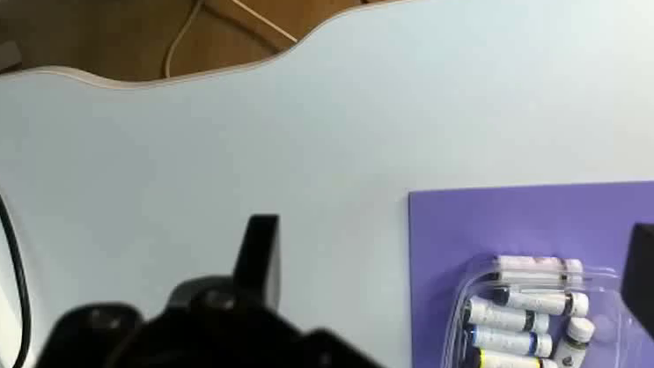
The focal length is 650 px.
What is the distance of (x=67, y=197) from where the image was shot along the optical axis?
592mm

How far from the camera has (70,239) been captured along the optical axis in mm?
607

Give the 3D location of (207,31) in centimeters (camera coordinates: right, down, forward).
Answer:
(-28.1, -36.0, 151.6)

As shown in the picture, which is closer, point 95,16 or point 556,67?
point 556,67

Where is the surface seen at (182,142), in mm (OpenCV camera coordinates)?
(-126, -37, 566)

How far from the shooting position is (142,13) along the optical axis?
1.514m

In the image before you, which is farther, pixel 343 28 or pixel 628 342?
pixel 628 342

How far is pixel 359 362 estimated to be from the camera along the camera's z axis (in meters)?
0.093

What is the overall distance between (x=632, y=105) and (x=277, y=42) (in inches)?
42.63

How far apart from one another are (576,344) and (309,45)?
361mm

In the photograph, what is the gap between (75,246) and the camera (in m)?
0.610

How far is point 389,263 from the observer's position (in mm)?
596

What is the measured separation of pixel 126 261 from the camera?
0.612 m

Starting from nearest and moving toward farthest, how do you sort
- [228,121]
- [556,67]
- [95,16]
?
[556,67]
[228,121]
[95,16]

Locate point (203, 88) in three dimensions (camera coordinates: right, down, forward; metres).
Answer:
(-0.104, -0.081, 0.548)

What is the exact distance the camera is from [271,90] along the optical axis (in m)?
0.544

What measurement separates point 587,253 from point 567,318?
6.2cm

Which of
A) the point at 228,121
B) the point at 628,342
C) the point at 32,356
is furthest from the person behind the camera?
the point at 32,356

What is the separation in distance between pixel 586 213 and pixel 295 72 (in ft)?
0.926

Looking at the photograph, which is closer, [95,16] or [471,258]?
[471,258]

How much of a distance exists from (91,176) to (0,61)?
1133 mm

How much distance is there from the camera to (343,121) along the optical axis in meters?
0.549

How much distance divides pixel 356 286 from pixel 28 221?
0.309 meters
